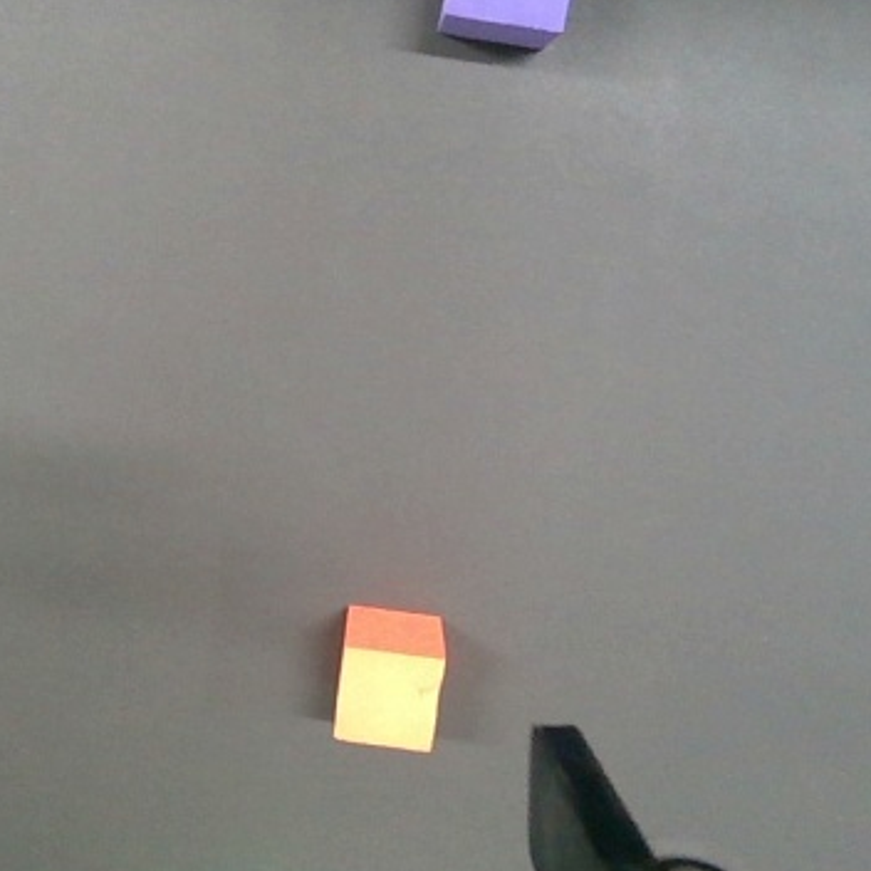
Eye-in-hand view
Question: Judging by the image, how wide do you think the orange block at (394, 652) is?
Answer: about 5.9 centimeters

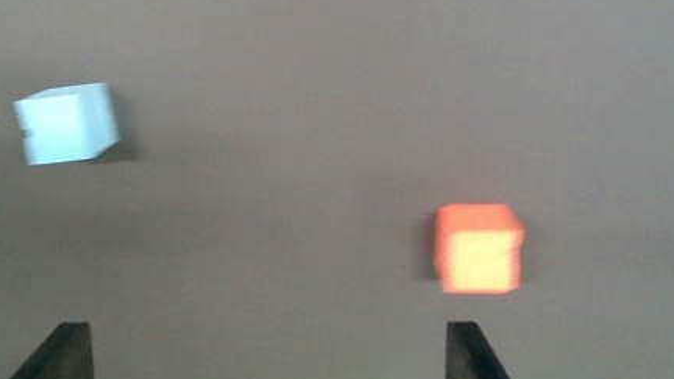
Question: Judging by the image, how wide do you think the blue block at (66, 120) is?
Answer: about 8.6 centimeters

